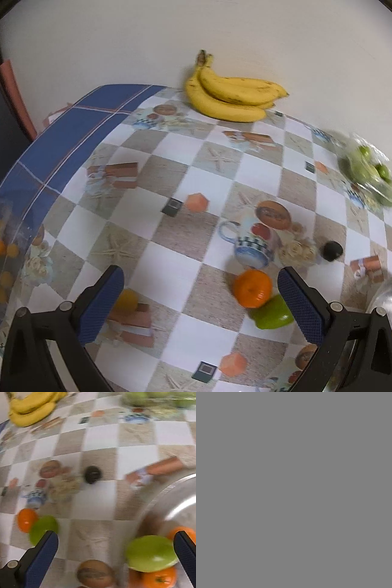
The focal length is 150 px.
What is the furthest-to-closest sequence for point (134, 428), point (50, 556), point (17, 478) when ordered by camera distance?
point (17, 478), point (134, 428), point (50, 556)

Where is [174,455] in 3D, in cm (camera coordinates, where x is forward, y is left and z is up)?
(21.2, -11.8, 5.5)

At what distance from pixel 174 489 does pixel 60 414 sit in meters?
0.34

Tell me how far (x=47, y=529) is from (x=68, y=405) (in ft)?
1.11

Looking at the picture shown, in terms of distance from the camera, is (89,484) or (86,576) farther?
(89,484)

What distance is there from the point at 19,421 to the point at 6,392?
120 mm

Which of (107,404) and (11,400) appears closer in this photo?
(107,404)

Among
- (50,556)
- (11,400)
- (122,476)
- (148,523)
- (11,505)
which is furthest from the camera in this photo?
(11,400)

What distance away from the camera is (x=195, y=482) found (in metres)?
0.16

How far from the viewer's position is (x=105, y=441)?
0.27 m

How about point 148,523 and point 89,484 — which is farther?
point 89,484

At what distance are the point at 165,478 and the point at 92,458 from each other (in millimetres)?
126

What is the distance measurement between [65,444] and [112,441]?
0.10 m

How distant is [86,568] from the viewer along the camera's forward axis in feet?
0.61

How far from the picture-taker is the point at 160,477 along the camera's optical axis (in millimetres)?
205

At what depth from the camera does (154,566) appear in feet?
0.40

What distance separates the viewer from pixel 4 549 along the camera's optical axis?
0.803 ft

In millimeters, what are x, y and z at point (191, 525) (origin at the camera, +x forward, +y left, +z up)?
(163, -117, -46)

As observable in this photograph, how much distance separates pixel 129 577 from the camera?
5.51 inches

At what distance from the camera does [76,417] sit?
12.94 inches

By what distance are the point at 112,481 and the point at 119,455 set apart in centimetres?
4.9

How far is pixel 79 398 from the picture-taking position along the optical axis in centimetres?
37.7

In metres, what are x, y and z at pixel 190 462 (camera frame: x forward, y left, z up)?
(0.199, -0.139, 0.042)
